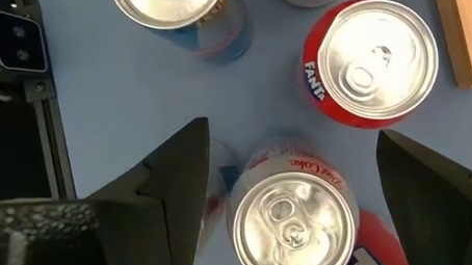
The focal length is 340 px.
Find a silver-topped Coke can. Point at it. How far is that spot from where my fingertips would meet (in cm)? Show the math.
Where the fingertips would meet: pixel (304, 144), depth ≈ 10.9 cm
Silver-topped Coke can: pixel (291, 220), depth ≈ 14.8 cm
Forward = object depth - fingertip depth = 14.8 - 10.9 = 3.9 cm
Right of the fingertips ≈ -0.2 cm
Down from the fingertips ≈ 4.0 cm
Total distance = sqrt(forward^2 + right^2 + down^2) = sqrt(3.9^2 + (-0.2)^2 + 4.0^2) = 5.6 cm
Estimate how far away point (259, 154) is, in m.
0.222
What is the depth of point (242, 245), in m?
0.148
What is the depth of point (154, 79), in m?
0.275
